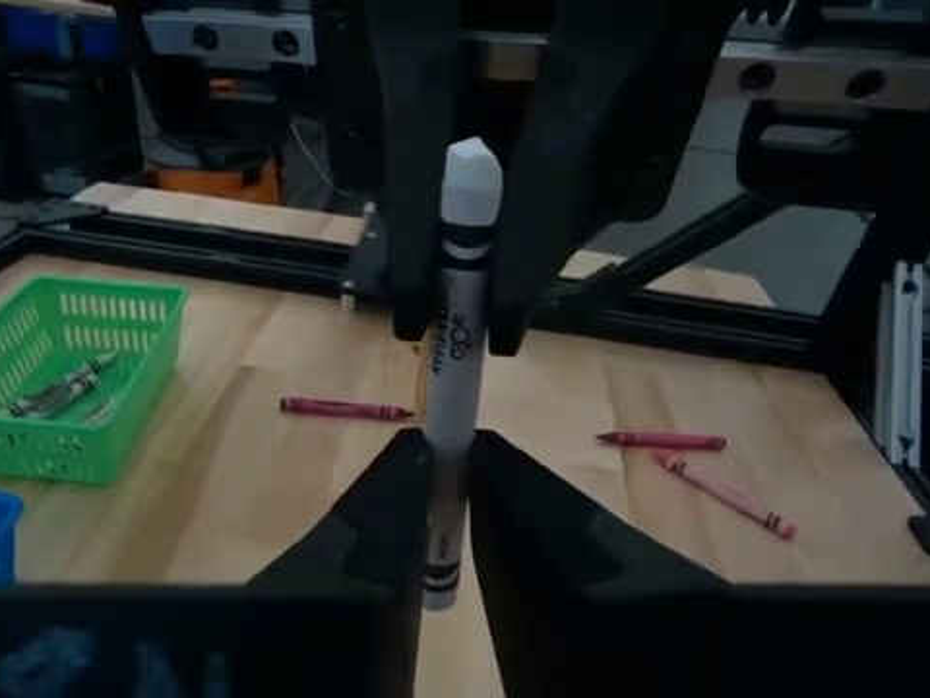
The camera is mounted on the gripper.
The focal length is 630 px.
How far in the gripper's pointing direction does the dark pink crayon @ (x=648, y=439) lie beyond the fingertips? Use a full sentence.
Answer:
The forward offset of the dark pink crayon @ (x=648, y=439) from the gripper's fingertips along the tool axis is 29.3 centimetres.
Do I correct left or right to get aligned with the green basket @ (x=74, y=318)? Use a full sentence.
Answer:
Horizontally, the green basket is offset from the gripper to the left.
Would you say the dark pink crayon @ (x=648, y=439) is left or right of the gripper? Use a full sentence.
Answer:
Aligning the TCP with the dark pink crayon @ (x=648, y=439) requires a shift to the right.
How far must you still advance to be level with the green basket? Use a full sentence.
Answer:
Counting only the direction the gripper points, the green basket is ahead of the jaw tips by 33.4 centimetres.
